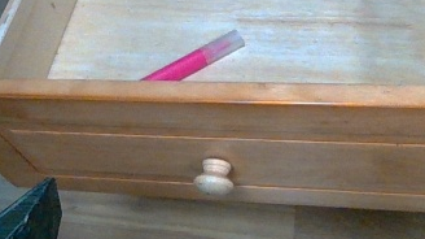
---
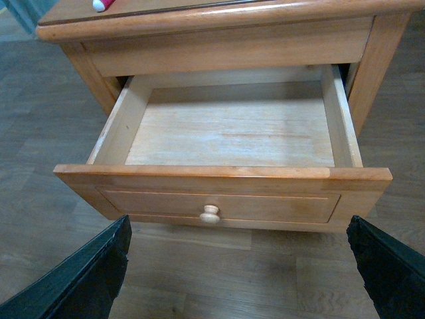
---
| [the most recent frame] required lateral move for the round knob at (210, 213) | left |
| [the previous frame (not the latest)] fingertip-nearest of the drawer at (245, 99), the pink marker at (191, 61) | the drawer |
